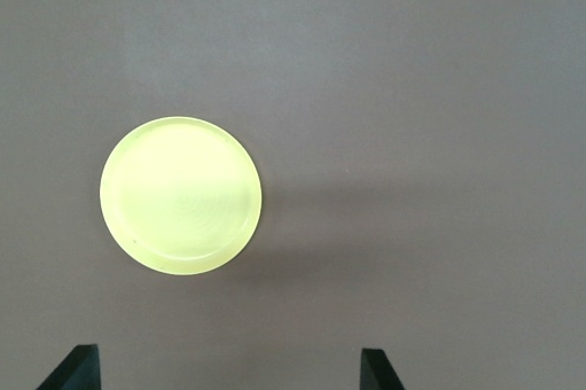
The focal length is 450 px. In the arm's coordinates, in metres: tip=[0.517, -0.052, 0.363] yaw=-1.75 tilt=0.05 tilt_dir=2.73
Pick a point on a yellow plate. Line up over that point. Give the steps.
Yellow plate: at (180, 187)
Spot straight below the gripper: (254, 195)
Offset right in the picture ≈ -0.087 m
Offset up in the picture ≈ 0.010 m
Picture right, in the arm's axes = (cos(yaw), sin(yaw)) = (cos(-1.75), sin(-1.75)) = (-0.178, -0.984)
Picture up, in the arm's axes = (-sin(yaw), cos(yaw)) = (0.984, -0.178)
Move = offset right · picture right + offset up · picture up = -0.087 · (-0.178, -0.984) + 0.010 · (0.984, -0.178) = (0.025, 0.084) m
New position = tip + move = (0.517, -0.052) + (0.025, 0.084) = (0.542, 0.032) m
Length of the move = √(0.025² + 0.084²) = 0.088 m
Lined up already (within 0.02 m)? 0.088 ≥ 0.02, so no
